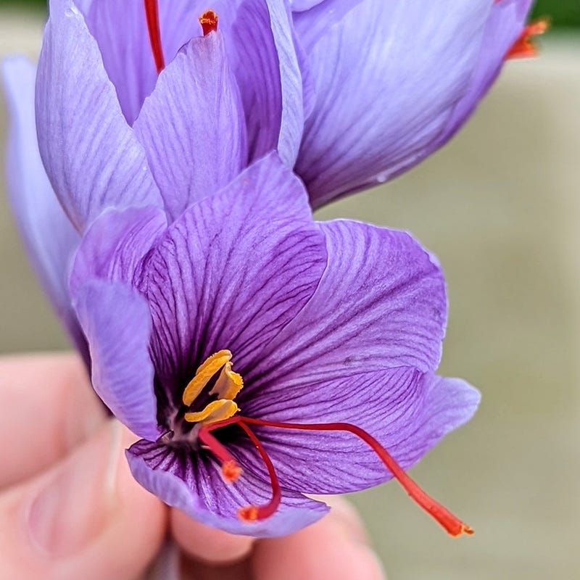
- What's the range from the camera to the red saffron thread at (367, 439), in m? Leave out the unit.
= 0.128
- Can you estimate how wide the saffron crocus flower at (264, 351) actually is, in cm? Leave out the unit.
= 3.9
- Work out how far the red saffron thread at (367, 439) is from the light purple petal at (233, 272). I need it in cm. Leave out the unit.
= 2.0
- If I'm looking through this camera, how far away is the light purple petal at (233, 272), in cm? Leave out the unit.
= 12.7
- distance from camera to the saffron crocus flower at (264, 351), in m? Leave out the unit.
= 0.137
